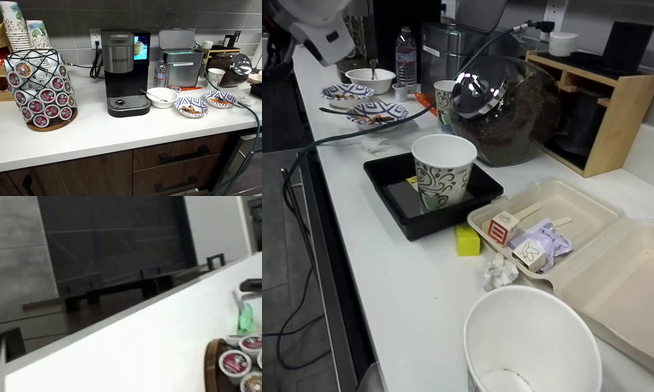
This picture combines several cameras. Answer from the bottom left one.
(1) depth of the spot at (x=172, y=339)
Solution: Around 77 centimetres
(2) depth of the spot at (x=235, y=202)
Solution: Around 378 centimetres
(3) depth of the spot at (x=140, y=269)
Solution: Around 311 centimetres
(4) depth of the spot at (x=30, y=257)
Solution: Around 200 centimetres
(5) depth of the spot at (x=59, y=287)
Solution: Around 218 centimetres
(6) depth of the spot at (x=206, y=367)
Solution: Around 89 centimetres
